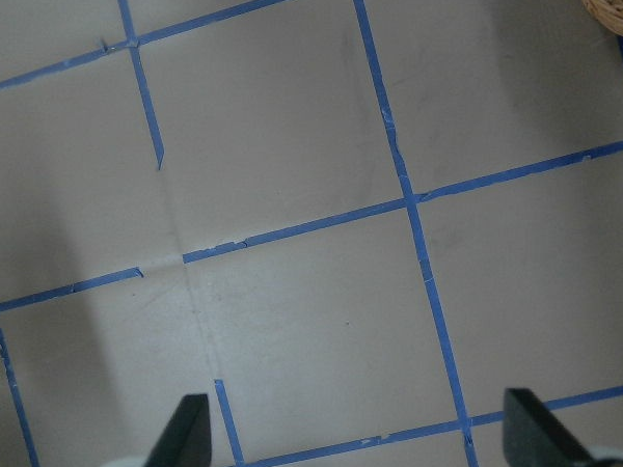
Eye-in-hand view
estimated depth of the spot at pixel <58, 451> (meters): 0.557
depth to the spot at pixel <366, 424> (meters): 0.513
line length the spot at pixel <286, 311> to the spot at pixel <77, 266> (meters): 0.238
measured depth of the spot at pixel <401, 132> (meters): 0.489
